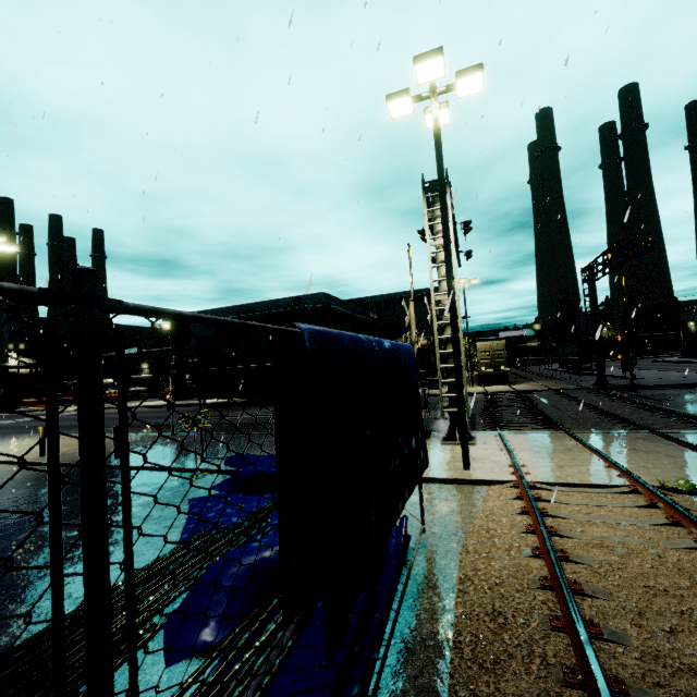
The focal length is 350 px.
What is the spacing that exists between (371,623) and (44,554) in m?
6.14

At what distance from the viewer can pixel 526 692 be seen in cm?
287

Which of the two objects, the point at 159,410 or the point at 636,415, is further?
the point at 159,410

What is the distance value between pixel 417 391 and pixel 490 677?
333 centimetres

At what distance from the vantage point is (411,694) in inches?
121

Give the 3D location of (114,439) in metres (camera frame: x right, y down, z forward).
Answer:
(-0.67, 0.26, 1.00)

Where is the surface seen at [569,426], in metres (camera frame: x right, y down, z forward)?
(8.57, 3.03, 13.55)

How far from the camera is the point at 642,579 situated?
4160 millimetres

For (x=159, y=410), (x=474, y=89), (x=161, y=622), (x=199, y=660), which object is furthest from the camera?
(x=159, y=410)

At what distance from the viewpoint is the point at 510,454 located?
9.53 meters

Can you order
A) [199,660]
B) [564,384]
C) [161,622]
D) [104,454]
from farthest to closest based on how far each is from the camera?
1. [564,384]
2. [161,622]
3. [199,660]
4. [104,454]

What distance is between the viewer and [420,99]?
30.5ft

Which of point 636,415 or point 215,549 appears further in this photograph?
point 636,415

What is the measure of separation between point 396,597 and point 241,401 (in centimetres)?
3293

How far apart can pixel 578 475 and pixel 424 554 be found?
4661 mm

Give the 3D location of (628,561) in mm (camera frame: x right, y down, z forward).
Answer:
(3665, 2783, 4555)

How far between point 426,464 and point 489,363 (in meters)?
30.2

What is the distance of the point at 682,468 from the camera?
765cm

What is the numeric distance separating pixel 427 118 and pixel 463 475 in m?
9.77

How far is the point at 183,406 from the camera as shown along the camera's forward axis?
36750mm

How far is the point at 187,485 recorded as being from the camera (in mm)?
9523

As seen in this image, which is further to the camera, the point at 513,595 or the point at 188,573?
the point at 188,573

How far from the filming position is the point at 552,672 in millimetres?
2988
